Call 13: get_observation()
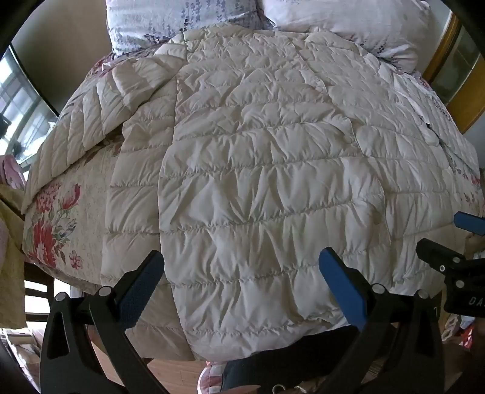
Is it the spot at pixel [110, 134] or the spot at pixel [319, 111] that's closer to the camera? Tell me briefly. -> The spot at pixel [319, 111], I think.
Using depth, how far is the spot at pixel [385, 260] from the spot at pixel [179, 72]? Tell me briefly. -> The distance is about 34.8 centimeters.
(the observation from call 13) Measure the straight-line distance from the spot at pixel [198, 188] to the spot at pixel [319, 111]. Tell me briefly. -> 15.1 centimeters or so.
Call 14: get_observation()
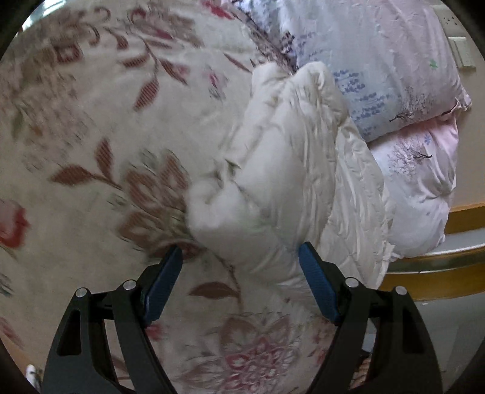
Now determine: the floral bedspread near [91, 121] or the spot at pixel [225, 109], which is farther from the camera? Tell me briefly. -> I'd go with the spot at pixel [225, 109].
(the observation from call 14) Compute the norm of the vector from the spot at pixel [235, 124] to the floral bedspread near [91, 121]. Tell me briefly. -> My estimate is 13.1 centimeters.
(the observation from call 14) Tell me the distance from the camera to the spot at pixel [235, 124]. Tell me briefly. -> Roughly 17.3 centimeters.
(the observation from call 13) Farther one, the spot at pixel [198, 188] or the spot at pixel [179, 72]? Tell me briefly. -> The spot at pixel [179, 72], it's more distant.
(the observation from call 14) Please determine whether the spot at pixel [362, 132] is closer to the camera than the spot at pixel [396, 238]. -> yep
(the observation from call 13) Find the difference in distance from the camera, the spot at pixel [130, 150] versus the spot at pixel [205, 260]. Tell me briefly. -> About 4.3 centimeters further away.
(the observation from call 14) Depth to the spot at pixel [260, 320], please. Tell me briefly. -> Roughly 16.5 centimeters.
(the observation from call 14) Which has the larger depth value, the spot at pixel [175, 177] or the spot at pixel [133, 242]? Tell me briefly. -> The spot at pixel [175, 177] is the more distant one.
